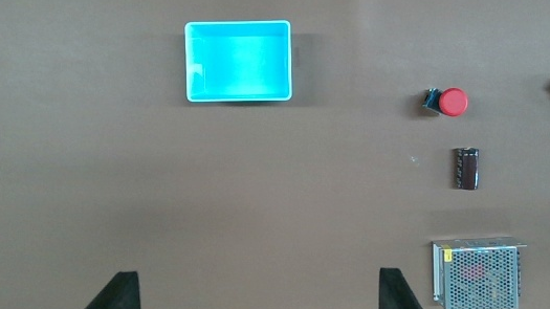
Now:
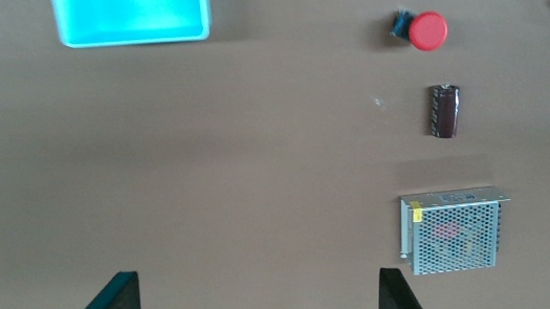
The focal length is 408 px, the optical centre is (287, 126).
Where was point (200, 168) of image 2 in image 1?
[267, 206]
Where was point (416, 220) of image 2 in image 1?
[447, 260]
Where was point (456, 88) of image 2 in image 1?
[476, 150]
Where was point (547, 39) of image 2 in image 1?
[546, 115]
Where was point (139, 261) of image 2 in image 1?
[206, 288]
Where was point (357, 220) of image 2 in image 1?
[395, 261]
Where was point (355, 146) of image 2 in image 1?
[395, 194]
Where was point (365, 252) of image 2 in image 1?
hidden
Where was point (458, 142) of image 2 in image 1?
[479, 196]
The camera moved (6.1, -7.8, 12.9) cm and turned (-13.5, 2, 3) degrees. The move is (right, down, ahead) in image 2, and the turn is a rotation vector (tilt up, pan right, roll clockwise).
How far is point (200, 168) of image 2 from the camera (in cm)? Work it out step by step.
Same point in image 1: (267, 206)
Lens distortion: small
With the camera's turn undone = (267, 206) rotated by (13.5, -2, -3) degrees = (255, 110)
Disparity in y = 110 - 168 = -58 px
Pixels from centre = 110 - 126 = -16 px
Depth = (focal length · move down - pixels from centre · move ahead) / disparity = (408 · (-7.8) - (-16) · 12.9) / (-58) = (-3182.4 - (-206.4)) / (-58) = -2976 / (-58) = 51.3 cm
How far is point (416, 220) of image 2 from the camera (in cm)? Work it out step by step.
Same point in image 1: (447, 260)
Lens distortion: small
With the camera's turn undone = (447, 260) rotated by (13.5, -2, -3) degrees = (428, 151)
Disparity in y = 151 - 220 = -69 px
Pixels from centre = 151 - 126 = 25 px
Depth = (focal length · move down - pixels from centre · move ahead) / disparity = (408 · (-7.8) - 25 · 12.9) / (-69) = (-3182.4 - 322.5) / (-69) = -3504.9 / (-69) = 50.8 cm
